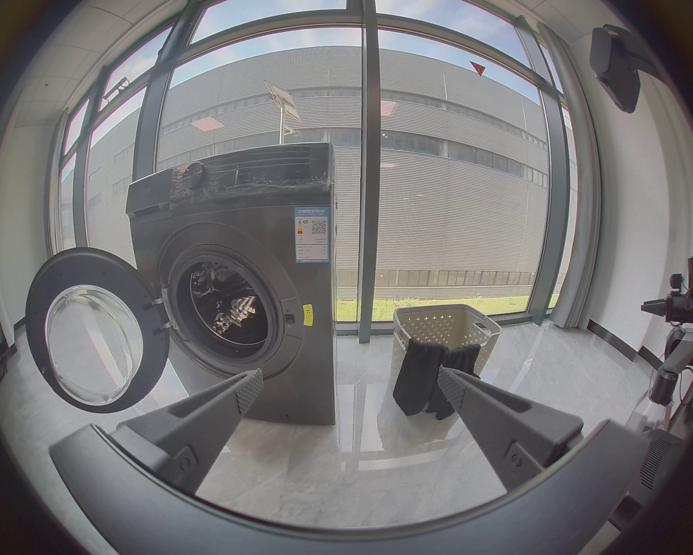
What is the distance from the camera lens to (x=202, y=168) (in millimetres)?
304

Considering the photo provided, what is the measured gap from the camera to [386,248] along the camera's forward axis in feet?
3.429

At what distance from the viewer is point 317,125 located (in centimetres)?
81.0

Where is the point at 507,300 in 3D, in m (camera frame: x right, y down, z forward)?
(1.290, 0.182, 1.204)

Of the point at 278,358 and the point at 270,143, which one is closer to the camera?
the point at 278,358

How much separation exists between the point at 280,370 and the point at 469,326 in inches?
30.31

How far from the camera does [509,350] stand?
2.948 feet

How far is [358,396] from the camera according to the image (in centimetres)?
71.6

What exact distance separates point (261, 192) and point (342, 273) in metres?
0.766

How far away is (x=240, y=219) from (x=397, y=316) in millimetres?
587

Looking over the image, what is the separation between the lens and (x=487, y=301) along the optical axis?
1.195m

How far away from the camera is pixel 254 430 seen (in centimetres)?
52.6

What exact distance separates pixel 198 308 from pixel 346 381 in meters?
0.675

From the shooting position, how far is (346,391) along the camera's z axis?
0.740 metres

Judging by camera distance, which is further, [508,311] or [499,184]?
[508,311]

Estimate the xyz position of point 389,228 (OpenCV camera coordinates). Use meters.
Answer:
(0.243, -0.271, 1.005)

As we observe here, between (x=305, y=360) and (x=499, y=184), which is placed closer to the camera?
(x=305, y=360)
